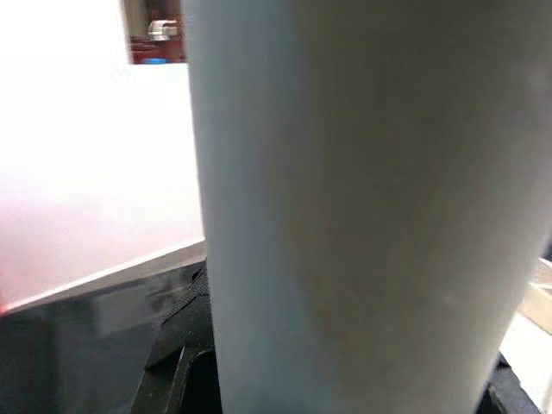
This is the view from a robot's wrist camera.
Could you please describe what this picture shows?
A large, smooth grey rounded object fills most of the view, with black gripper parts below it, a glossy dark surface at the lower left and a pale wall behind.

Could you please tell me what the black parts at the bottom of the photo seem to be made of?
They seem to be made of black plastic.

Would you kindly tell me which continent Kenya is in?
Africa

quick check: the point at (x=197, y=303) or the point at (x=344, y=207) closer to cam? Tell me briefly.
Going with the point at (x=344, y=207).

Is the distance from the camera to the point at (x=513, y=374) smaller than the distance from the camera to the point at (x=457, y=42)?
no

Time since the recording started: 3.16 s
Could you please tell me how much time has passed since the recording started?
3.16 seconds have passed since the recording started.

